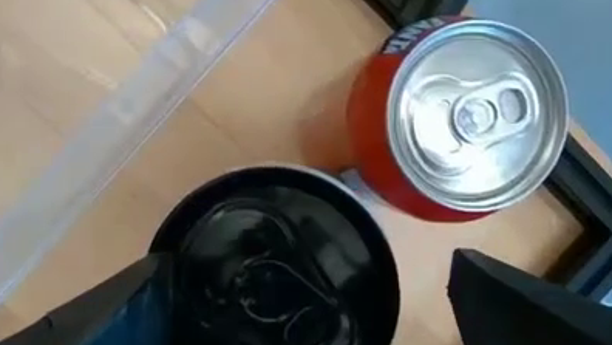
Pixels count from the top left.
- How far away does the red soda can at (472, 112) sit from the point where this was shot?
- about 145mm
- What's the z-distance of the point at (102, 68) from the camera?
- about 243mm
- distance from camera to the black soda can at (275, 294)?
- about 108mm
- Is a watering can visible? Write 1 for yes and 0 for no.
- 0
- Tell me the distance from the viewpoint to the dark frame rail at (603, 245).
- about 274mm
